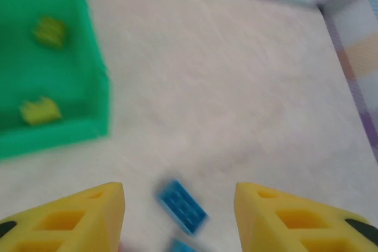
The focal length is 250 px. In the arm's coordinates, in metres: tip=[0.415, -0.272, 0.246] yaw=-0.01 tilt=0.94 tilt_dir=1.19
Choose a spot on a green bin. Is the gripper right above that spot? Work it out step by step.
Green bin: at (74, 133)
Where the gripper would land: (93, 203)
Offset right in the image ≈ -0.033 m
Offset up in the image ≈ 0.069 m
Image right, in the arm's axes = (cos(yaw), sin(yaw)) = (cos(-0.01), sin(-0.01)) = (1.000, -0.010)
Image up, in the arm's axes = (-sin(yaw), cos(yaw)) = (0.010, 1.000)
Move = offset right × image right + offset up × image up = -0.033 × (1.000, -0.010) + 0.069 × (0.010, 1.000) = (-0.032, 0.069) m
New position = tip + move = (0.415, -0.272) + (-0.032, 0.069) = (0.383, -0.203) m
Distance to move = √((-0.032)² + 0.069²) = 0.076 m
Lined up (within 0.02 m)? 0.076 ≥ 0.02, so no
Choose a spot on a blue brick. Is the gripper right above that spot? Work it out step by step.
Blue brick: at (180, 205)
Where the gripper would land: (93, 203)
Offset right in the image ≈ 0.100 m
Offset up in the image ≈ -0.003 m
Image right, in the arm's axes = (cos(yaw), sin(yaw)) = (cos(-0.01), sin(-0.01)) = (1.000, -0.010)
Image up, in the arm's axes = (-sin(yaw), cos(yaw)) = (0.010, 1.000)
Move = offset right × image right + offset up × image up = 0.100 × (1.000, -0.010) + (-0.003) × (0.010, 1.000) = (0.100, -0.004) m
New position = tip + move = (0.415, -0.272) + (0.100, -0.004) = (0.515, -0.276) m
Distance to move = √(0.100² + (-0.004)²) = 0.100 m
Lined up (within 0.02 m)? 0.100 ≥ 0.02, so no
